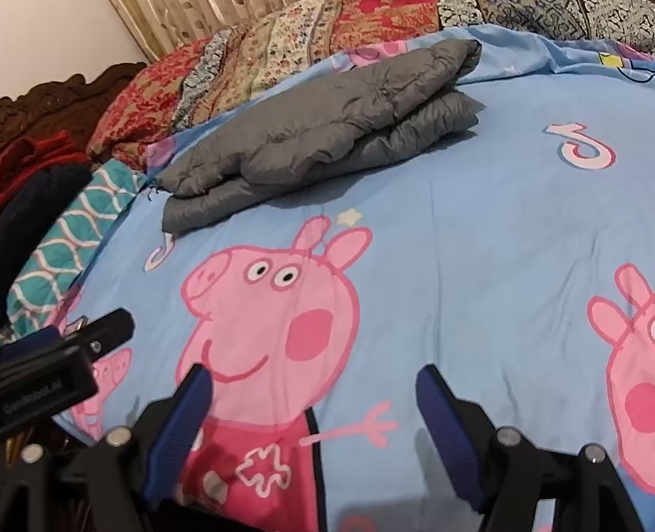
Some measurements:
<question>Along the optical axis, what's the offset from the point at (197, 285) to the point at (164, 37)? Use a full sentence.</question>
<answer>The depth offset of the point at (164, 37) relative to the point at (197, 285) is 0.758 metres.</answer>
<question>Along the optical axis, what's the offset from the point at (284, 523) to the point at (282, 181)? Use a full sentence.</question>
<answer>The depth offset of the point at (282, 181) relative to the point at (284, 523) is 0.203 metres.</answer>
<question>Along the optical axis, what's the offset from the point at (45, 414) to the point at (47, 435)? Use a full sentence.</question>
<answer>The depth offset of the point at (47, 435) relative to the point at (45, 414) is 0.318 metres.</answer>
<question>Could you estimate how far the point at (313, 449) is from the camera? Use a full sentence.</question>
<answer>Along the camera's viewing axis, the point at (313, 449) is 0.191 metres out.</answer>
